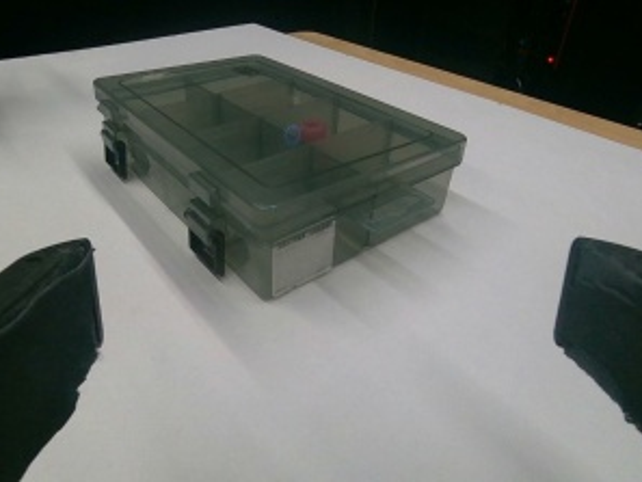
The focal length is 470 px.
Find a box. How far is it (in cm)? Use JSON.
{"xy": [338, 184], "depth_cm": 19.8}
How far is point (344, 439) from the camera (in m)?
0.155
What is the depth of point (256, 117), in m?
0.277
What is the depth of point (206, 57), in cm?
53.8
